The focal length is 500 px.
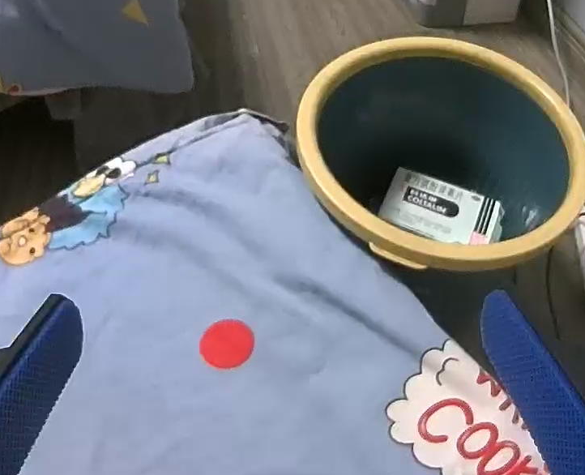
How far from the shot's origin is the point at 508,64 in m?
0.445

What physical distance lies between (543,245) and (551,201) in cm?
10.1

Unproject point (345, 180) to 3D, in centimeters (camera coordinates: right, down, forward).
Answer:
(5.9, -6.3, 55.1)

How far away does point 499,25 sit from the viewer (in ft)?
3.043

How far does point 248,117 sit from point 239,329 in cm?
21.4

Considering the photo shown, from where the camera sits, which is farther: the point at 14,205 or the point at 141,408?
the point at 14,205

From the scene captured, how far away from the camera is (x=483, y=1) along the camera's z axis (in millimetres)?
879

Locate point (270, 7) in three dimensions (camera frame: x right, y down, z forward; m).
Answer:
(-0.047, -0.483, 0.976)

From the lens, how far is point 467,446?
0.284 metres

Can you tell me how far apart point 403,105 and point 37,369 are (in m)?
0.485

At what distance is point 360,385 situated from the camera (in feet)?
1.040

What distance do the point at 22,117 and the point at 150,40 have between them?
0.427 metres

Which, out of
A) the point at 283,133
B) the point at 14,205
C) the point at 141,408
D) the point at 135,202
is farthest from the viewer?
the point at 14,205

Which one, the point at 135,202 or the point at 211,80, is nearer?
the point at 135,202

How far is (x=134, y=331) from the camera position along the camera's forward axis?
0.347m

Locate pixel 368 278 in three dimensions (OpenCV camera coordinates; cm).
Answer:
(5.4, 3.0, 35.3)

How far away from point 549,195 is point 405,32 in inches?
24.42

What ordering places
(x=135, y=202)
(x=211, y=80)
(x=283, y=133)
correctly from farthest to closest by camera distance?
(x=211, y=80) > (x=283, y=133) > (x=135, y=202)

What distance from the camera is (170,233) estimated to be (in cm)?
38.5

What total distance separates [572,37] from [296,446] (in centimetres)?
91.6

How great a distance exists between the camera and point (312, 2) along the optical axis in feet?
3.218

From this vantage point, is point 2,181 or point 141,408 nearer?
point 141,408

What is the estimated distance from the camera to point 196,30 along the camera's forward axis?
0.935 meters
